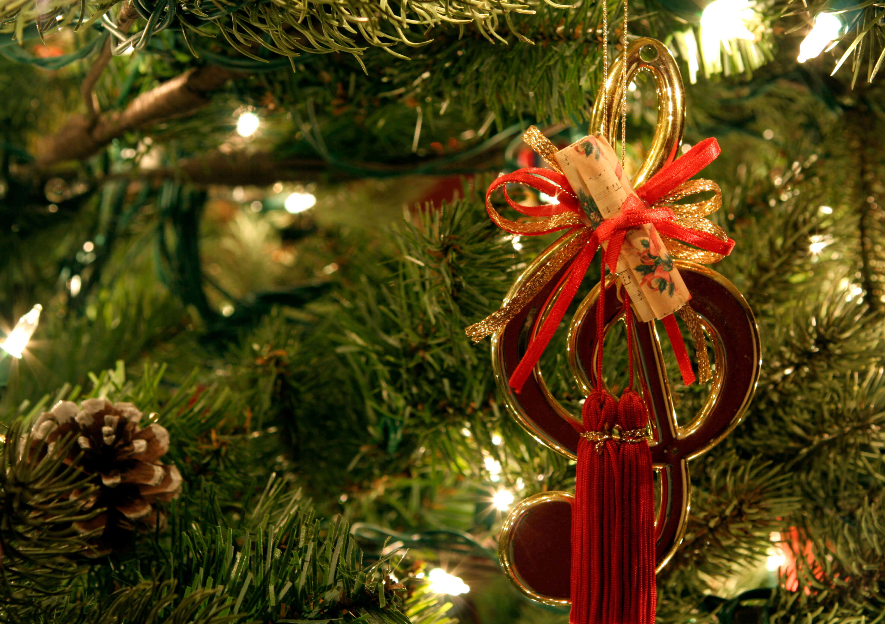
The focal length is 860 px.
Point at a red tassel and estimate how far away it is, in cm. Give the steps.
Location: (637, 511)
Opposite edges: (630, 389), (641, 622)
Apparent span = √((641 - 630)² + (622 - 389)²) = 233 px
Actual span ≈ 5.4 cm
Distance = focal length · actual span / apparent span = 860 · 5.4 / 233 = 19.9 cm
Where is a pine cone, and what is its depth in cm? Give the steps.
Location: (113, 465)
Opposite edges: (71, 402), (147, 528)
Apparent span = √((147 - 71)² + (528 - 402)²) = 147 px
Actual span ≈ 3.7 cm
Distance = focal length · actual span / apparent span = 860 · 3.7 / 147 = 21.6 cm
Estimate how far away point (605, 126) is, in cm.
21.0
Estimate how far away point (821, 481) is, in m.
0.24
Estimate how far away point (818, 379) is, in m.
0.24
